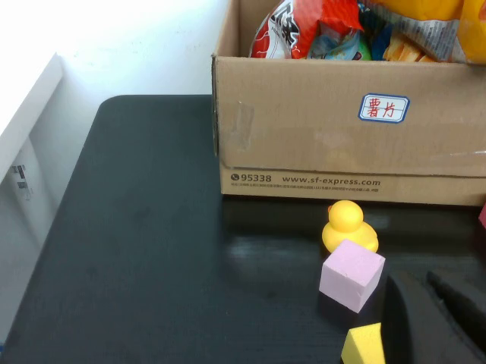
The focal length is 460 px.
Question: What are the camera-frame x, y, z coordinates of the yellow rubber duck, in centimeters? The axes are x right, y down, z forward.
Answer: (9.5, 3.2, 40.9)

